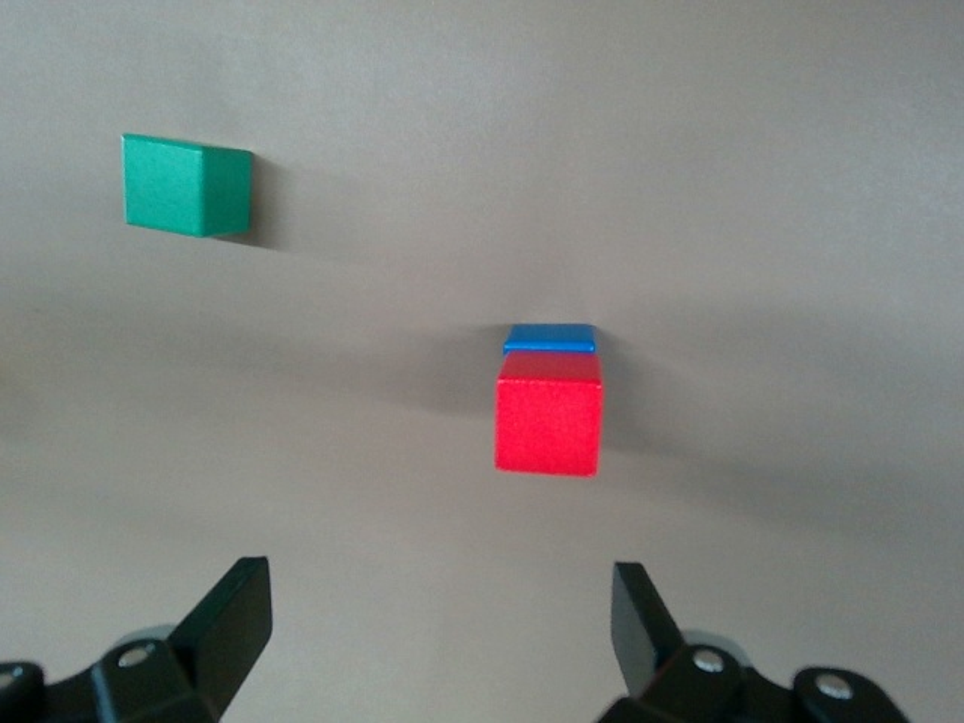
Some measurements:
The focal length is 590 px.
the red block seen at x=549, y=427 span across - 2 in
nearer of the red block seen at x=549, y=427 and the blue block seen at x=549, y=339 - the red block
